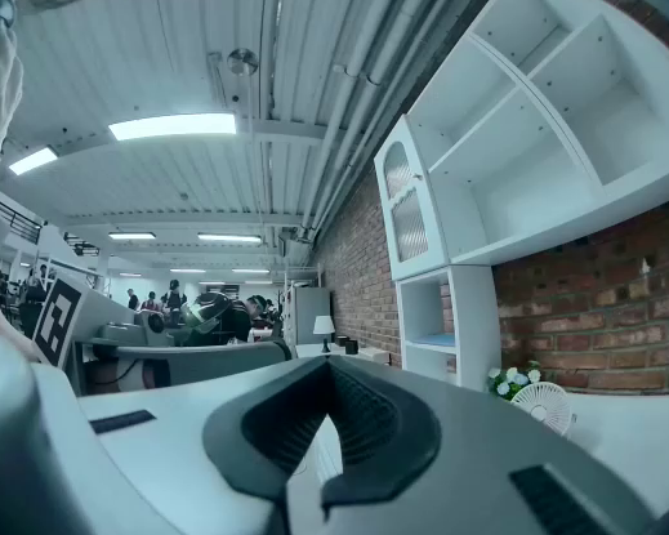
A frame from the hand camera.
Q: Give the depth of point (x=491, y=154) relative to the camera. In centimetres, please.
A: 46.4 centimetres
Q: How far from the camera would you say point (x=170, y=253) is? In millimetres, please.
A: 3328 millimetres
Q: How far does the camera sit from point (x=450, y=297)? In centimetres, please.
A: 85.5 centimetres
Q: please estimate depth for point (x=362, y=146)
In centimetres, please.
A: 154.3 centimetres
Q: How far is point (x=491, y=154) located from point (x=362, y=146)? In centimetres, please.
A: 131.5 centimetres
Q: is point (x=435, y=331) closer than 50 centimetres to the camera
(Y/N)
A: N
